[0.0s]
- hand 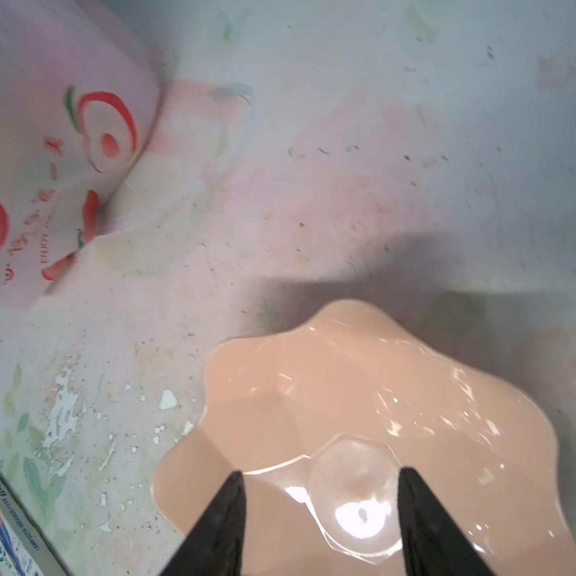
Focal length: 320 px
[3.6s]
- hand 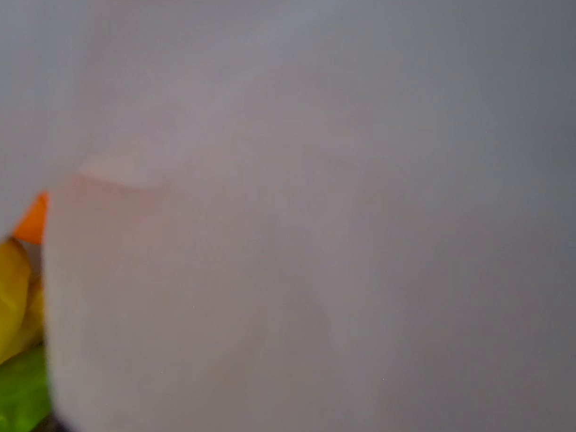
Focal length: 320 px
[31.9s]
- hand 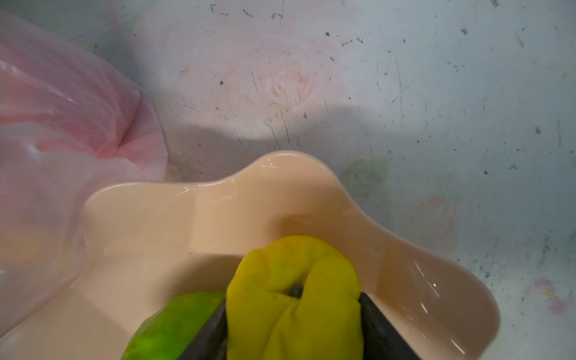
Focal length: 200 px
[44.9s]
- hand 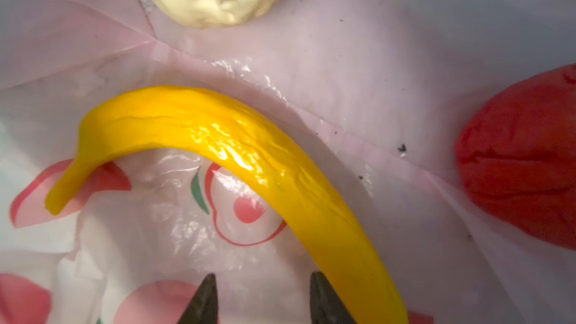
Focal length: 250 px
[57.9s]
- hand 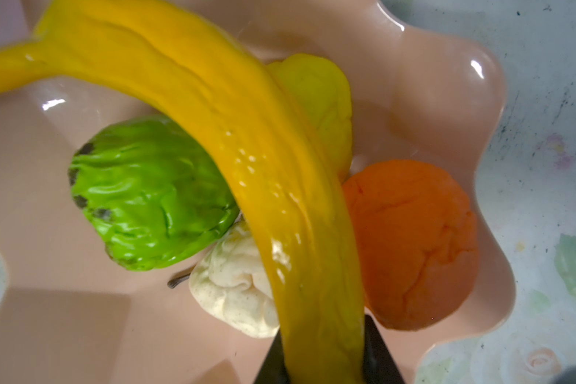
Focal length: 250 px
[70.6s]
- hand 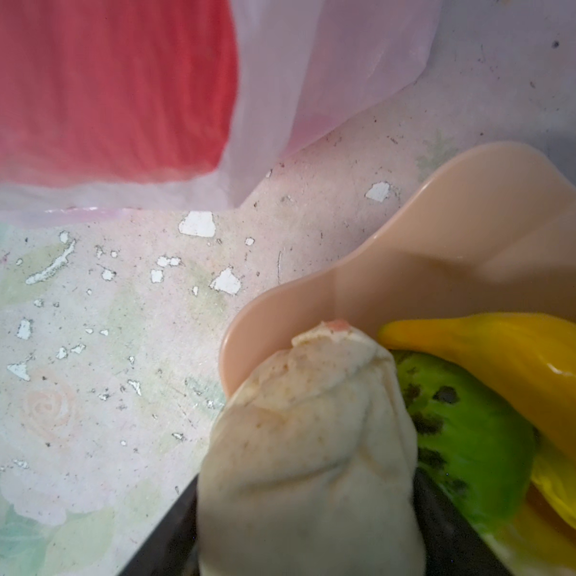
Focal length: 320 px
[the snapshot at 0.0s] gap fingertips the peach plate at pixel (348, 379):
12.8 cm
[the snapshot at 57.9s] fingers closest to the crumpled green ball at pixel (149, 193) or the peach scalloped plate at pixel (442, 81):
The crumpled green ball
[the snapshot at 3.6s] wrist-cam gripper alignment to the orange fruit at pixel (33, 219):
7.6 cm to the left and 3.2 cm up
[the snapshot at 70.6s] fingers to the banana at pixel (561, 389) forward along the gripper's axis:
0.6 cm
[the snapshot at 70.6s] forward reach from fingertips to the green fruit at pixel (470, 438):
0.8 cm
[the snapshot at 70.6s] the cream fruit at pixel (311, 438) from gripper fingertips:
2.9 cm
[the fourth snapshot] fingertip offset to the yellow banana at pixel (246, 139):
0.5 cm to the left, 3.8 cm up and 3.7 cm forward
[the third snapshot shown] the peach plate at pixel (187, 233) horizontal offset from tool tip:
6.4 cm to the left
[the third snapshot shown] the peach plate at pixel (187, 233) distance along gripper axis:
4.0 cm
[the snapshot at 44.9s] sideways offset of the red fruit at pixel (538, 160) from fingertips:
10.6 cm to the right
